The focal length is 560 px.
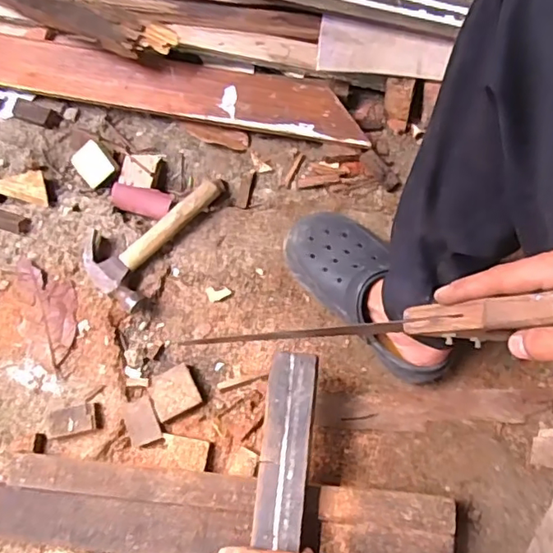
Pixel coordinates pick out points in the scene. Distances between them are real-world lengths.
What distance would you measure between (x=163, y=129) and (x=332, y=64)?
0.277 metres

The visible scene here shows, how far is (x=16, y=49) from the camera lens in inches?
34.85

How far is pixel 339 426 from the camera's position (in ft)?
2.397

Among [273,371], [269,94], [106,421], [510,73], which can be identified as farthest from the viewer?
[269,94]

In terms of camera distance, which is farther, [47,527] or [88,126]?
[88,126]

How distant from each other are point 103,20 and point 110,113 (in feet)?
0.448

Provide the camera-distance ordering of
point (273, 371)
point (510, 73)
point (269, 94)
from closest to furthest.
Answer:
point (510, 73)
point (273, 371)
point (269, 94)

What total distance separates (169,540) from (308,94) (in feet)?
2.073

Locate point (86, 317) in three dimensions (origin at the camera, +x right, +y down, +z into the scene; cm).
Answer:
(-26.2, 5.8, 79.1)

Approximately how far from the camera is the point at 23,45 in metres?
0.885

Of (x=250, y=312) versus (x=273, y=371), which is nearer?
(x=273, y=371)

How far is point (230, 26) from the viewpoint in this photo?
85.9cm

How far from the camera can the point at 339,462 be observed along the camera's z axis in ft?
2.370

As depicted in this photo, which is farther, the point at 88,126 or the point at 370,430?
the point at 88,126

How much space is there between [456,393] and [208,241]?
1.329ft

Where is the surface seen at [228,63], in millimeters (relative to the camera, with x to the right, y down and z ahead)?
(-71, -325, 871)

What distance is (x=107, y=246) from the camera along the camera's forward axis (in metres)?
0.824

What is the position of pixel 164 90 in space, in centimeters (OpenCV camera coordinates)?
(-16.5, -27.7, 85.5)

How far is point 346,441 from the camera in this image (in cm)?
72.7

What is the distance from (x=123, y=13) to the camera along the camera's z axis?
819mm

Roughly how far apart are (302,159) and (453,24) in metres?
0.287

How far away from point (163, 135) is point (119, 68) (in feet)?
0.373

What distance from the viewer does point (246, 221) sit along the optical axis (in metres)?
0.825
